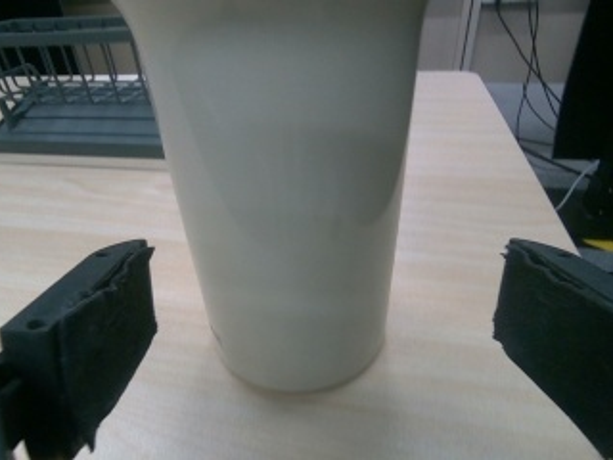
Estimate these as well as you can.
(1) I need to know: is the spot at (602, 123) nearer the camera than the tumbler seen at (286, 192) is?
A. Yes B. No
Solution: B.
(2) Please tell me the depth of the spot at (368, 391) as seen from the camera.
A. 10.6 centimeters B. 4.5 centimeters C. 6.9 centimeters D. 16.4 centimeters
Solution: D.
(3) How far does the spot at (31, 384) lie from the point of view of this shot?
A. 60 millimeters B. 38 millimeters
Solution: A.
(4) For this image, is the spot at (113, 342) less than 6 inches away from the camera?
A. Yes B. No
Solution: A.
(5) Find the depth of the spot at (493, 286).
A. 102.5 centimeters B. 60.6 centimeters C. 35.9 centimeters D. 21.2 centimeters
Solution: D.
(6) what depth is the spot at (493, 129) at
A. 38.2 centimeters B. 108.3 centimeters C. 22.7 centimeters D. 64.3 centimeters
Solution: A.
